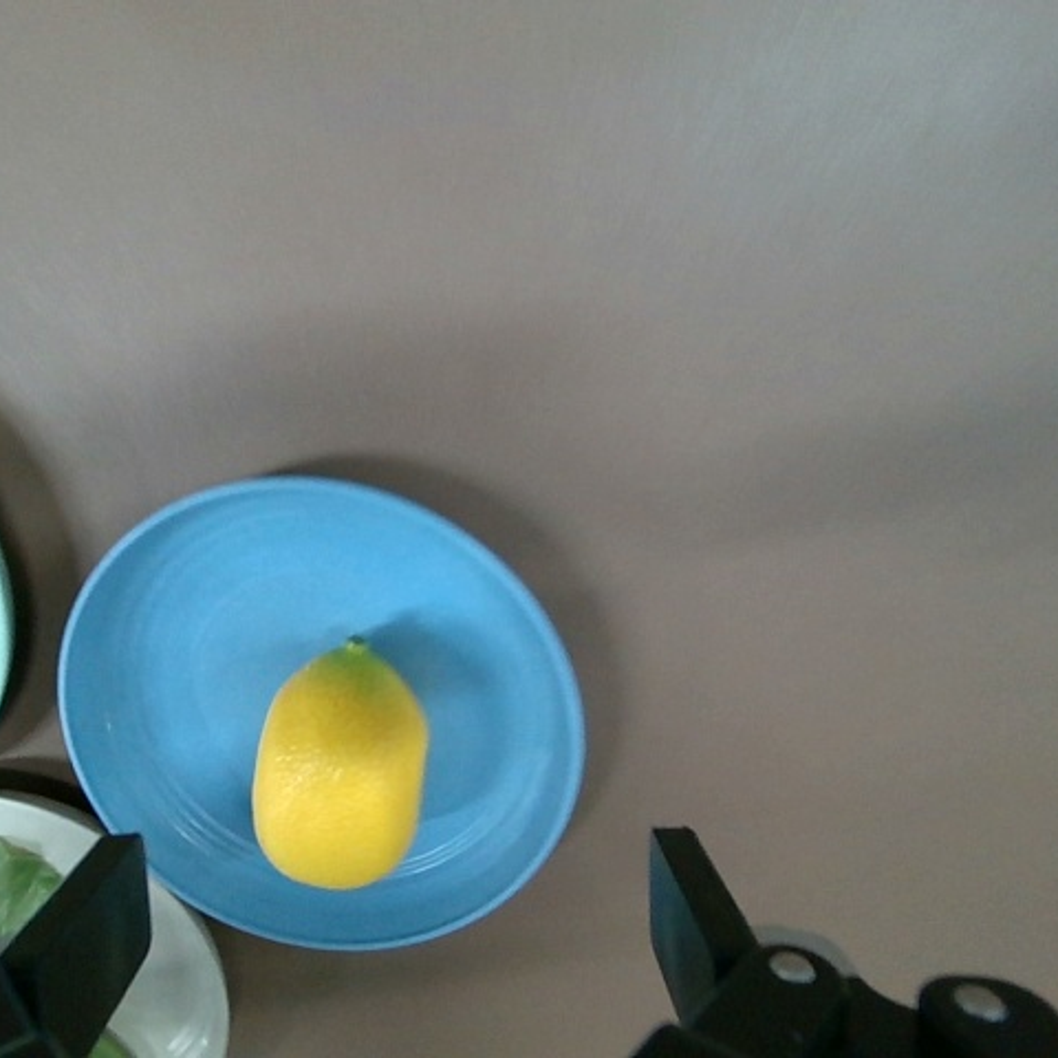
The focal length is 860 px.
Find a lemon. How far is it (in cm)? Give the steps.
Pixel: (336, 787)
Opposite edges: (321, 887), (362, 639)
Span in the image = √((362 − 321)² + (887 − 639)²) = 251 px
Real span ≈ 8.7 cm
Distance = focal length × real span ÷ span in the image = 860 × 8.7 ÷ 251 = 29.8 cm
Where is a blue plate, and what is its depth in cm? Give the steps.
Pixel: (247, 578)
Opposite edges: (135, 530), (510, 893)
Span in the image = √((510 − 135)² + (893 − 530)²) = 522 px
Real span ≈ 20.0 cm
Distance = focal length × real span ÷ span in the image = 860 × 20.0 ÷ 522 = 33.0 cm
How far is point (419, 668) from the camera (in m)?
0.329
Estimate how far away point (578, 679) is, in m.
0.332
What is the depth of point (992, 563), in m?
0.298
